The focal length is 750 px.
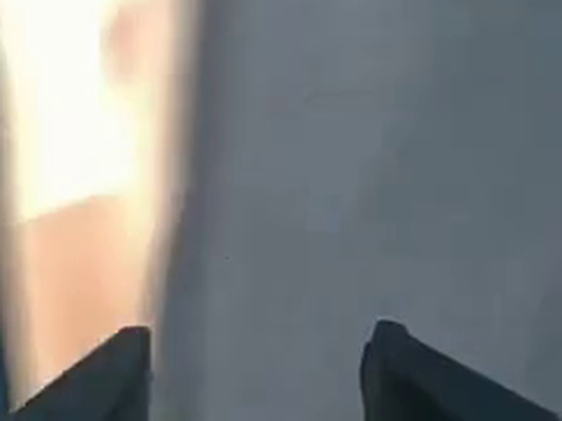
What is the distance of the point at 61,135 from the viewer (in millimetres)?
245

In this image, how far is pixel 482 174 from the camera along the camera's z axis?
18.9 centimetres

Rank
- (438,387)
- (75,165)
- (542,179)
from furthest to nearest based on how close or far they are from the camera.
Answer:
1. (75,165)
2. (542,179)
3. (438,387)

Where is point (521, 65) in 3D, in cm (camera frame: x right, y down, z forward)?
(5.7, -3.4, 18.8)

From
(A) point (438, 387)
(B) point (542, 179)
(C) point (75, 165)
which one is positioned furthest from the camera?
(C) point (75, 165)

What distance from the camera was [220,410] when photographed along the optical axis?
0.208m

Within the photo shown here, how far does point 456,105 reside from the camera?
0.633ft

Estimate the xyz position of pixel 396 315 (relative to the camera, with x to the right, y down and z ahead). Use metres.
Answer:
(0.028, 0.027, 0.192)

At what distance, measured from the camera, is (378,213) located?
0.198 meters

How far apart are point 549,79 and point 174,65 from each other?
106mm

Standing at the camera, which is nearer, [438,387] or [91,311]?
[438,387]

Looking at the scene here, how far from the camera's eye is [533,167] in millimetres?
184

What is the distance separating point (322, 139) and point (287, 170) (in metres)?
0.013

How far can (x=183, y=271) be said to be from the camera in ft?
0.719

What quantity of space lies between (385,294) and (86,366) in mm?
119

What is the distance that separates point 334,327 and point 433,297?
1.06 inches

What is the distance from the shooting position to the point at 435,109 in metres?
0.195

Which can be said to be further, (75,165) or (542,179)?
(75,165)

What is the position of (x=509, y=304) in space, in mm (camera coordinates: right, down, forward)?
(53, 22, 182)

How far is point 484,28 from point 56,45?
0.139 m

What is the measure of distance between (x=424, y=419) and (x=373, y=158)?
122 mm

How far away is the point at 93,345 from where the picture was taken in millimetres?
229
